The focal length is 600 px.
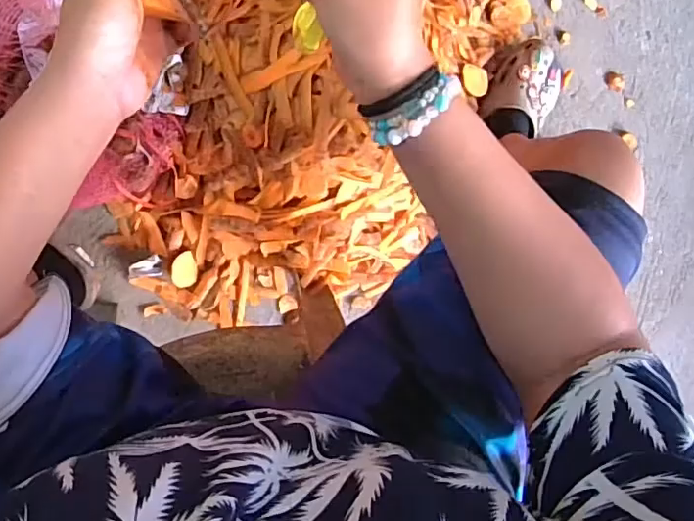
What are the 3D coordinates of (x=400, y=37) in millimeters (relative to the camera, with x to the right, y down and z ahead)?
(29, -103, 275)

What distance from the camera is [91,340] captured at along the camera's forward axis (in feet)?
1.268

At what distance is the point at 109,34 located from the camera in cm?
26.4

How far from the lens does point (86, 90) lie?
0.265 m

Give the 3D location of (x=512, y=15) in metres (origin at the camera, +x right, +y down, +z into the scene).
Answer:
(0.257, -0.328, 0.797)

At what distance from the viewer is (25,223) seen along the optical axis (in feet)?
0.877

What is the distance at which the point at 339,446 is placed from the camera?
1.090 feet

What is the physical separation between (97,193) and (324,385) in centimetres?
41.2

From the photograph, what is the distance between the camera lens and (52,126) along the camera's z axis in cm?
26.0

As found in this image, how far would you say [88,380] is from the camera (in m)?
0.370

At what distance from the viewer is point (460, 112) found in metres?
0.294

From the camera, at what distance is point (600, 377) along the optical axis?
0.290 metres

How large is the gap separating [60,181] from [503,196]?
223 mm

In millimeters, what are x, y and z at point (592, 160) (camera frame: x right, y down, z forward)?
(169, -57, 379)
